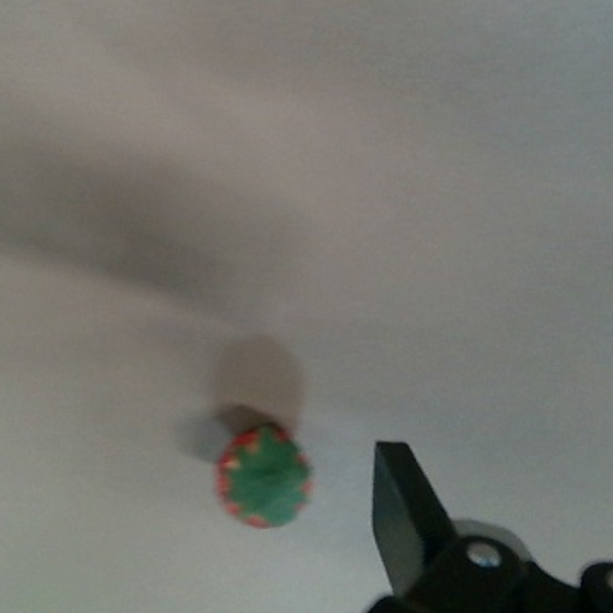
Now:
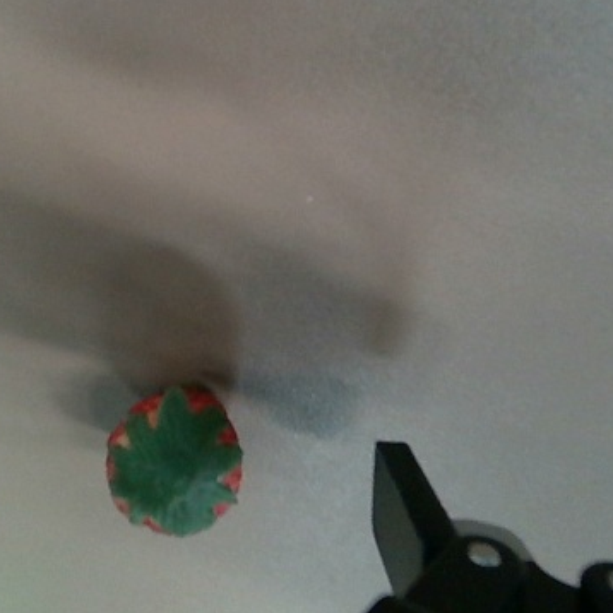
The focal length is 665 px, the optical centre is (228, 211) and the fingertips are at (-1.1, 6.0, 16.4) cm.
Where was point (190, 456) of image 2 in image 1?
[278, 473]
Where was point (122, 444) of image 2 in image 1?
[230, 468]
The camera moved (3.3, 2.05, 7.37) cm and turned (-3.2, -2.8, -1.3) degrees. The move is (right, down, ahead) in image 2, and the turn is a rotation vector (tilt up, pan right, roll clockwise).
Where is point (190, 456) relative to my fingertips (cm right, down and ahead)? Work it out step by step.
Same point in image 1: (278, 473)
Lens distortion: small
With the camera's turn undone = (278, 473) rotated by (3.2, 2.8, 1.3) degrees = (304, 433)
Disparity in x = 304 − 190 = 114 px
Pixels from centre = 304 − 228 = 76 px
Depth = (focal length × move right − pixels from centre × move ahead) ÷ disparity = (665 × 3.3 − 76 × 7.37) ÷ 114 = (2194.5 − 560.12) ÷ 114 = 1634.38 ÷ 114 = 14.3 cm
Right of the camera = (x − centre x) × depth ÷ focal length = (190 − 228) × 14.3 ÷ 665 = -0.8 cm
Down from the camera = (y − centre y) × depth ÷ focal length = (456 − 211) × 14.3 ÷ 665 = 5.3 cm
Offset = (right, down, depth) − fingertips = (-0.8, 5.3, 14.3) − (-1.1, 6.0, 16.4) = (0.3, -0.7, -2.1) cm
Between the fingers? yes
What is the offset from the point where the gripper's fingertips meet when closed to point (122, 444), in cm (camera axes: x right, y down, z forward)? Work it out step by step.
Same point in image 1: (230, 468)
Lens distortion: small
With the camera's turn undone = (230, 468) rotated by (3.2, 2.8, 1.3) degrees = (257, 427)
Disparity in x = 257 − 122 = 135 px
Pixels from centre = 257 − 228 = 29 px
Depth = (focal length × move right − pixels from centre × move ahead) ÷ disparity = (665 × 3.3 − 29 × 7.37) ÷ 135 = (2194.5 − 213.73) ÷ 135 = 1980.77 ÷ 135 = 14.7 cm
Right of the camera = (x − centre x) × depth ÷ focal length = (122 − 228) × 14.7 ÷ 665 = -2.3 cm
Down from the camera = (y − centre y) × depth ÷ focal length = (444 − 211) × 14.7 ÷ 665 = 5.2 cm
Offset = (right, down, depth) − fingertips = (-2.3, 5.2, 14.7) − (-1.1, 6.0, 16.4) = (-1.2, -0.8, -1.7) cm
Between the fingers? maybe
